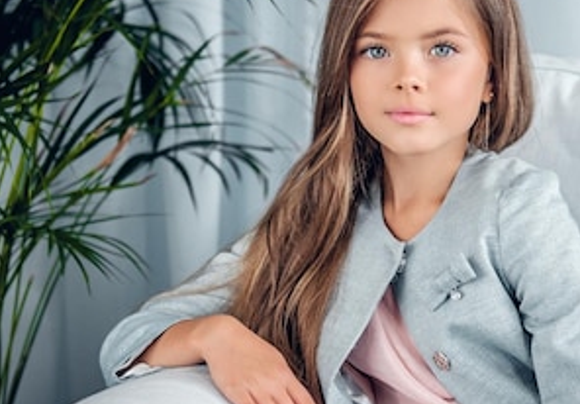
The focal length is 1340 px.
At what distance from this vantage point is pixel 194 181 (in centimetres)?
212

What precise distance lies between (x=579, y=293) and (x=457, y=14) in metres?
0.31

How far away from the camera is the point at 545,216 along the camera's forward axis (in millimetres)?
1285

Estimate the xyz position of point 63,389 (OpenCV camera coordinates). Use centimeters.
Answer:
(-38, 31, 225)

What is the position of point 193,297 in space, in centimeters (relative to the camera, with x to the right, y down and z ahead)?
(-10, 10, 146)

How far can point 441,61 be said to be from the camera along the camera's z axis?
4.33 ft

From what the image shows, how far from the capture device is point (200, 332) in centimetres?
134

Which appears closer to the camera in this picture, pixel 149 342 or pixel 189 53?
pixel 149 342

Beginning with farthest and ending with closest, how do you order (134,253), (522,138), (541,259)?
(134,253) > (522,138) > (541,259)

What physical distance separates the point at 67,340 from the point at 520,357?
1136 mm

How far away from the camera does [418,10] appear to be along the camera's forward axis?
1.32m

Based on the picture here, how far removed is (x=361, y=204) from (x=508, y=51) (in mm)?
223

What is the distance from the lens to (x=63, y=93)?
228 centimetres

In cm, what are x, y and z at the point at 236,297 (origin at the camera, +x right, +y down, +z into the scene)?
(-6, 10, 145)

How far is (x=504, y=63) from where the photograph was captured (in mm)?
1379

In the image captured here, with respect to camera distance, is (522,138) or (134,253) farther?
(134,253)

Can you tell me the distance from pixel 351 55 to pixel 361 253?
0.66 ft

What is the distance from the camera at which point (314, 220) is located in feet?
4.67

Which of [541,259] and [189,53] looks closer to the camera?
[541,259]

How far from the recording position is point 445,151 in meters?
1.39

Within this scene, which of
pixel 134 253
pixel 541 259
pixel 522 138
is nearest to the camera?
pixel 541 259

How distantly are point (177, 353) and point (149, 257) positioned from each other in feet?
2.93

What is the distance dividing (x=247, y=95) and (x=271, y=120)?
0.18ft
